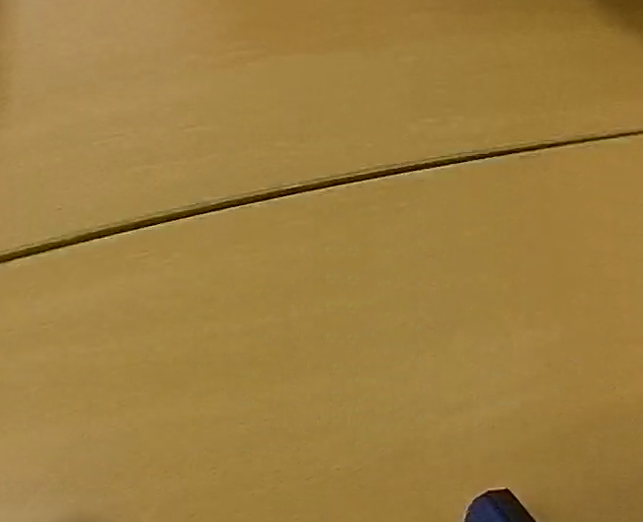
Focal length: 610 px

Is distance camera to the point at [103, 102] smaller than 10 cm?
No
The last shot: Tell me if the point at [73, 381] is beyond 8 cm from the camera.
Yes
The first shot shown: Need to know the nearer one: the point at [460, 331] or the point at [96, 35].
point at [460, 331]
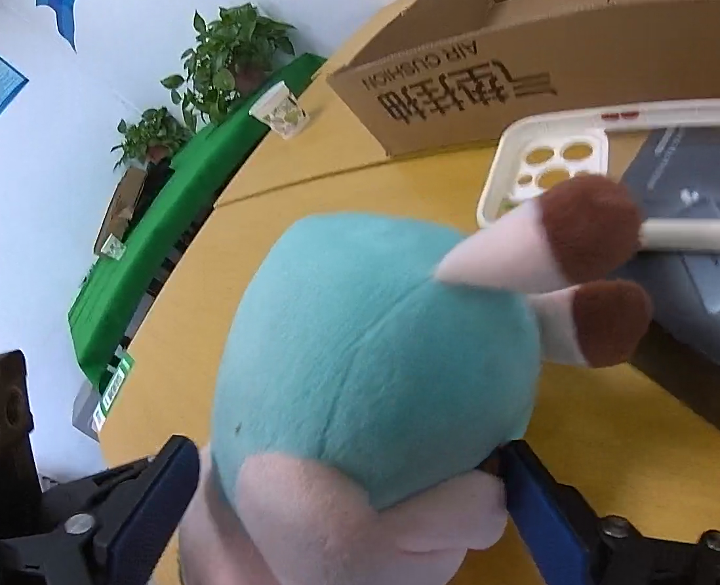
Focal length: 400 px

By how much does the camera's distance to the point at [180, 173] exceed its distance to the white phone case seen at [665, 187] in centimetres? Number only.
114.5
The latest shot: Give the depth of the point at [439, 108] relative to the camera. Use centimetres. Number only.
24.0
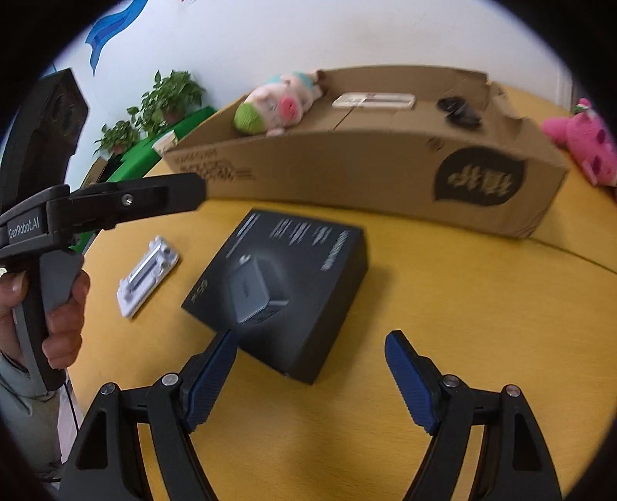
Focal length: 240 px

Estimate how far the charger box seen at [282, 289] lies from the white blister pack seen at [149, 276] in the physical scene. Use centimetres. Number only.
20.0
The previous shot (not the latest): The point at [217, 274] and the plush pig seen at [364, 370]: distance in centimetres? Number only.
42.9
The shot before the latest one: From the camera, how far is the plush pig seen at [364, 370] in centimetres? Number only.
8.1
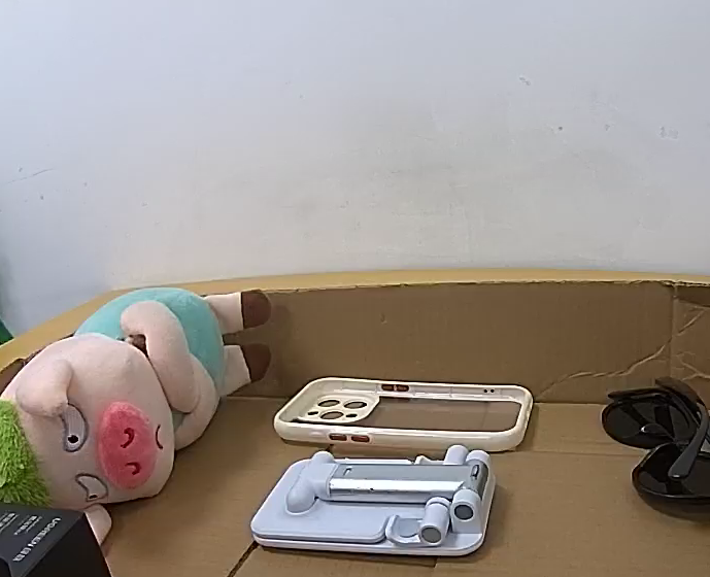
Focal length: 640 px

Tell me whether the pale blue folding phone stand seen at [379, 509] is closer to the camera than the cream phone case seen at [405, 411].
Yes
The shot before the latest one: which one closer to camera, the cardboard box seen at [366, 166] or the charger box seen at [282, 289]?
charger box
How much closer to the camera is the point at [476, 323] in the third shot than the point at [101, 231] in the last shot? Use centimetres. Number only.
91.4
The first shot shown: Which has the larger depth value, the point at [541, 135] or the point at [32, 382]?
point at [541, 135]
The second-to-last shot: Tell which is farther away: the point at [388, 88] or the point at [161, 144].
point at [161, 144]
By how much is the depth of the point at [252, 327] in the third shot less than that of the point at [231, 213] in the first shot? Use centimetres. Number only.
5.5
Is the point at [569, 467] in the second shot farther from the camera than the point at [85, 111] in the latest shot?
No
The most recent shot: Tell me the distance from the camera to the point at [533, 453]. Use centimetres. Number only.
31.6
